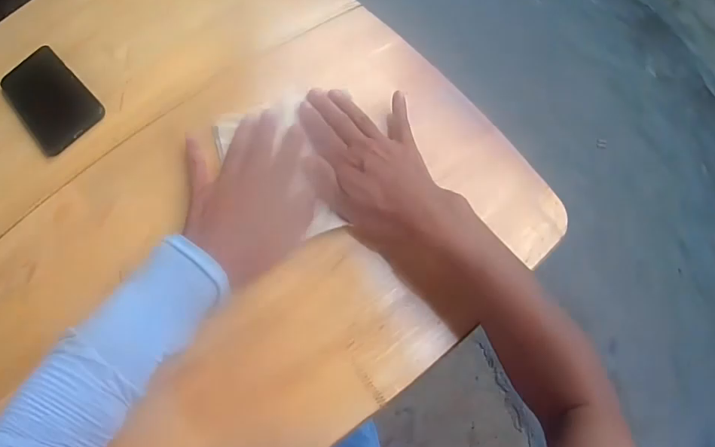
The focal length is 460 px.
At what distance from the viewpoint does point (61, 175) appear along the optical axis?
0.39 m

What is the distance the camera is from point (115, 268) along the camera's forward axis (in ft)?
1.19

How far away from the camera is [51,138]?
39.6 centimetres

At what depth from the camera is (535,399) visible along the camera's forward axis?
338mm

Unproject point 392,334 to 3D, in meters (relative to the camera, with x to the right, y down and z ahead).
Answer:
(0.030, 0.090, 0.371)

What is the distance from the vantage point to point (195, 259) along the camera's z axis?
32.0 cm

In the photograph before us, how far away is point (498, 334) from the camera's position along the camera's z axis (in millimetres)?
354

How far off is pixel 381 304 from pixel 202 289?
14.5cm

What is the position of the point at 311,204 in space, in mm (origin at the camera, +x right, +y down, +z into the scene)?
(-38, -16, 386)

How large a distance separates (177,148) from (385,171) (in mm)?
194

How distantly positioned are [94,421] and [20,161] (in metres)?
0.30

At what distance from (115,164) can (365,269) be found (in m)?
0.26

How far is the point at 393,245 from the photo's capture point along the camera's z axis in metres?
0.37

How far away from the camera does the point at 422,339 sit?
1.233 feet

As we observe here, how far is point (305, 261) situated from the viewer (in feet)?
1.23

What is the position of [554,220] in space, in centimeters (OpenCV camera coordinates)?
(20.2, -0.9, 44.1)
